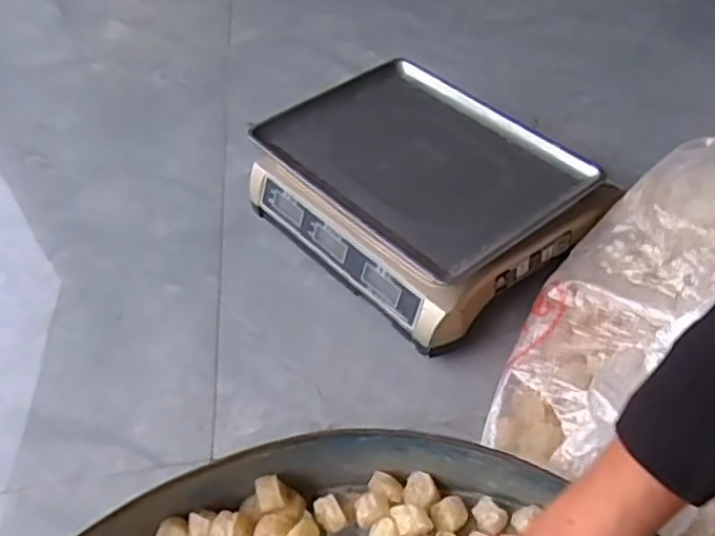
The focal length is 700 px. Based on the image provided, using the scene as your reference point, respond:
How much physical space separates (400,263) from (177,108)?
0.554 meters

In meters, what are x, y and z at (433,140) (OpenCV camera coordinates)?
(0.087, -0.144, 0.781)

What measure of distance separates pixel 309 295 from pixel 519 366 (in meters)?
0.258

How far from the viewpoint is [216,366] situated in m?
0.710

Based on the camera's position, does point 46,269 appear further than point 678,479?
Yes

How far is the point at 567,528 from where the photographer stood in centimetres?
34.0

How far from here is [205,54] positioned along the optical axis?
1190 millimetres

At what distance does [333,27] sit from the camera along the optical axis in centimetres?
121.2

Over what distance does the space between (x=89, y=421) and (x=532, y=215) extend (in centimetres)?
46.9

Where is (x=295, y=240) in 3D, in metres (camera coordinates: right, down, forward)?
(-0.069, -0.032, 0.804)

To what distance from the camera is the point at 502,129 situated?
77.5 centimetres

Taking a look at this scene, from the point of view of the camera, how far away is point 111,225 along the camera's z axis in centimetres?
89.0

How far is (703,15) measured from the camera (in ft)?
3.812

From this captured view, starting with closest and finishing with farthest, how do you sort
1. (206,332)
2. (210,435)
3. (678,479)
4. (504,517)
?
(678,479)
(504,517)
(210,435)
(206,332)

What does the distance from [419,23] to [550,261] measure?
661 mm

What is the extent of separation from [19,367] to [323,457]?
1.212ft

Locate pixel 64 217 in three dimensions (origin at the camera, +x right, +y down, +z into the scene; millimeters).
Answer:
(-362, -63, 910)

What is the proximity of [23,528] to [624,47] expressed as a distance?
3.505ft

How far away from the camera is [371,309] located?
2.397ft

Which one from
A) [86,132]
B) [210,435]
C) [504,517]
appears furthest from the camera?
[86,132]

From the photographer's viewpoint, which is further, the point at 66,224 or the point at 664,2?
the point at 664,2

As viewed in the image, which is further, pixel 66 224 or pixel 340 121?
pixel 66 224

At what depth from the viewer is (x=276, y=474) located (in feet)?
1.779
